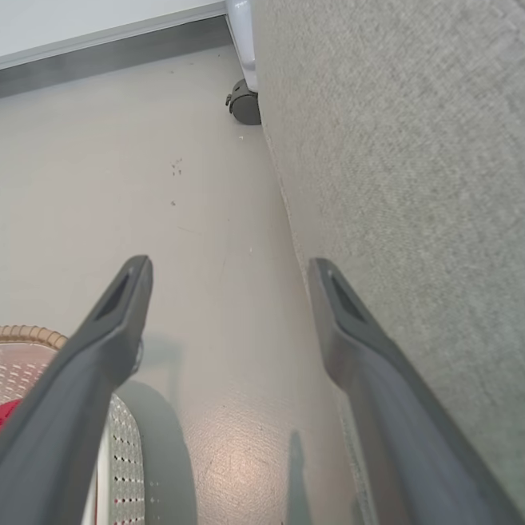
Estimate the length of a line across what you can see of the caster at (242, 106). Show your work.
Real span ≈ 5.7 cm
Opposite edges: (238, 82), (245, 124)
Span in pixels = √((245 - 238)² + (124 - 82)²) = 43 px
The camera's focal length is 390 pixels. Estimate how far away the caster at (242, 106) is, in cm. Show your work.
Depth = focal length · real span / span in pixels = 390 · 5.7 / 43 = 51.7 cm
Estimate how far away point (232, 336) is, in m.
0.396
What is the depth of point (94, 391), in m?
0.074
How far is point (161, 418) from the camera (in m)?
0.367
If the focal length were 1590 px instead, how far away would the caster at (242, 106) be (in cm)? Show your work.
Depth = focal length · real span / span in pixels = 1590 · 5.7 / 43 = 210.8 cm
